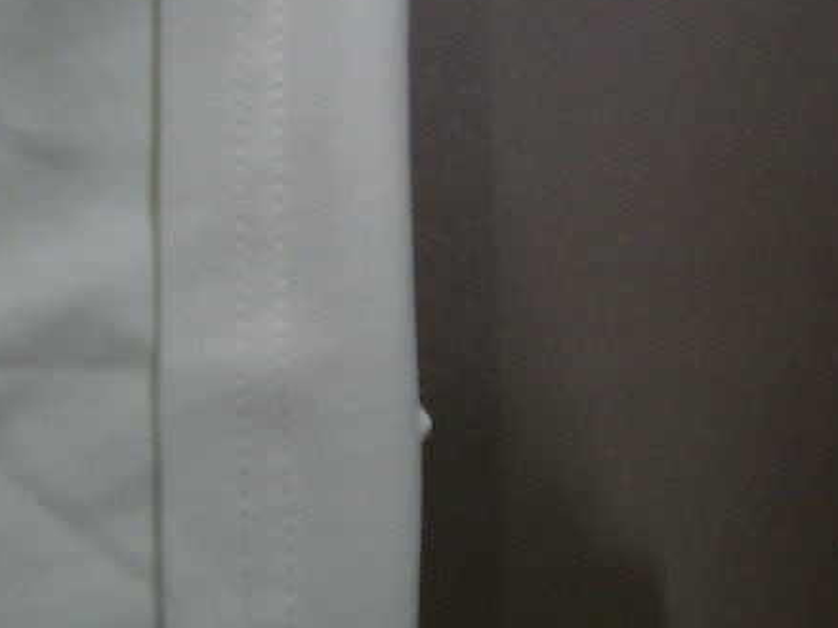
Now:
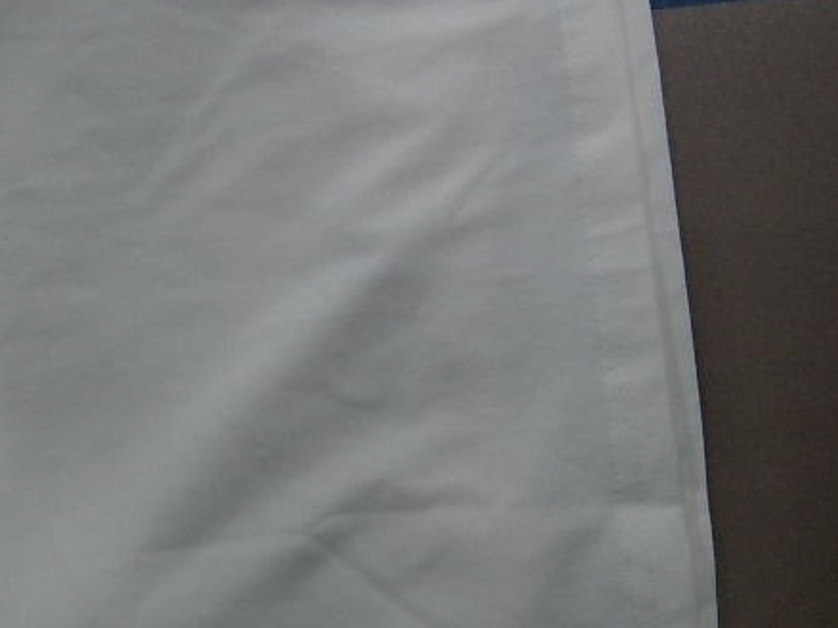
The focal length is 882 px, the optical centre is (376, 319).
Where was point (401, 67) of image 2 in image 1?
out of view
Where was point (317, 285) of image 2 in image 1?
out of view
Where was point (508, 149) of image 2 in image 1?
out of view
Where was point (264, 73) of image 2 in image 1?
out of view
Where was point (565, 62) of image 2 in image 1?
out of view
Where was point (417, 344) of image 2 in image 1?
[175, 50]
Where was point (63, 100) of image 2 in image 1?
out of view
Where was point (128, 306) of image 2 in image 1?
out of view
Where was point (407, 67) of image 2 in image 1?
out of view
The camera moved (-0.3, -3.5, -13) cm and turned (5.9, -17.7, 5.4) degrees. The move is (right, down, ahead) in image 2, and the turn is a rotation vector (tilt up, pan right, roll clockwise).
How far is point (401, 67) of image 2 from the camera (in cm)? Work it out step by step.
Match in image 1: out of view, so can't triangulate
Depth ≈ 29.3 cm
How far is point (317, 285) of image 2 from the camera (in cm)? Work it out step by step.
Match in image 1: out of view, so can't triangulate
Depth ≈ 28.7 cm
